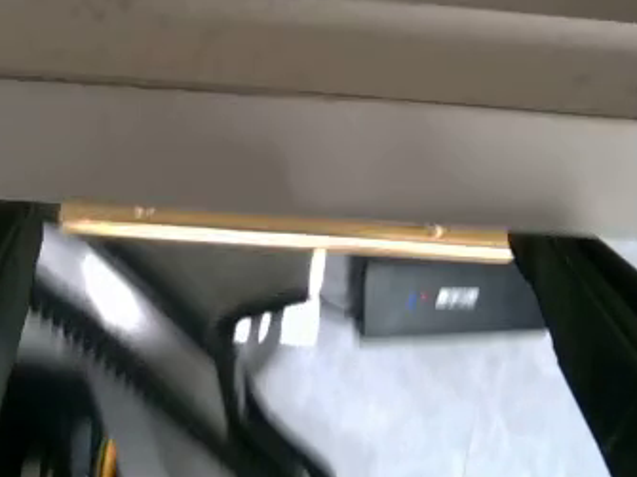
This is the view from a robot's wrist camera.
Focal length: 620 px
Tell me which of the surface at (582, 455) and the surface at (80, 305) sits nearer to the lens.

I'd say the surface at (80, 305).

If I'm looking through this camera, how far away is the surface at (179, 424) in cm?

The depth is 49.3 centimetres.

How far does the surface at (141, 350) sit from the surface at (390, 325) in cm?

Roughly 36.3 centimetres.

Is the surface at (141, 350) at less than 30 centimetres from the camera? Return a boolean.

False

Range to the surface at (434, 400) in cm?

Roughly 85.0 centimetres from the viewpoint.

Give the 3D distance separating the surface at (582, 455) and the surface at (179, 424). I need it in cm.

Roughly 65.2 centimetres in a straight line.

